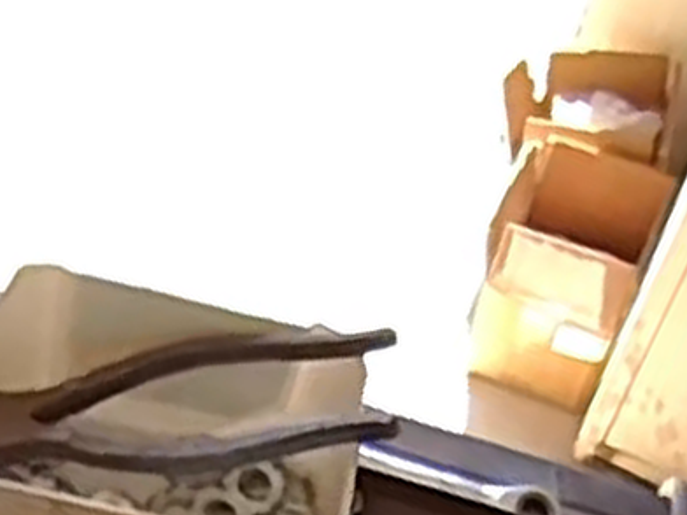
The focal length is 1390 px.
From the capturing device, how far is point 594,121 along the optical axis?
1663 millimetres

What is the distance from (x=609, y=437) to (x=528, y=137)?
372 millimetres

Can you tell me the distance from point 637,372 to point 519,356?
0.662ft

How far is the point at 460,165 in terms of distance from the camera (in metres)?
1.875

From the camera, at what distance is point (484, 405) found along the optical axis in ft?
5.913

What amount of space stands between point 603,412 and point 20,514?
120.2 cm

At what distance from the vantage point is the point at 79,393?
471 mm

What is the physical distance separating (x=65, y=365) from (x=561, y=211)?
4.078ft

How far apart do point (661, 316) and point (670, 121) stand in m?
0.462

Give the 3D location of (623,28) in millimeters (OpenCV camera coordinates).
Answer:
(349, -286, 1723)

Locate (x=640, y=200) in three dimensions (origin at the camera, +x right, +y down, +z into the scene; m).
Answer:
(0.347, -0.067, 1.619)

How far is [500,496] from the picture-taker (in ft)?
1.800

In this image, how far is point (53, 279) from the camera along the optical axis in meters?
0.461

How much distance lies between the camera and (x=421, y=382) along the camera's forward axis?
1.969 metres

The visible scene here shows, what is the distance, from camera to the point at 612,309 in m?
1.558

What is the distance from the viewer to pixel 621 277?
154.8 centimetres

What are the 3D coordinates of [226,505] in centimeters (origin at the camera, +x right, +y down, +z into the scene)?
(-4.1, 8.8, 49.5)

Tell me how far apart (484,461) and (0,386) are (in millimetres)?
199
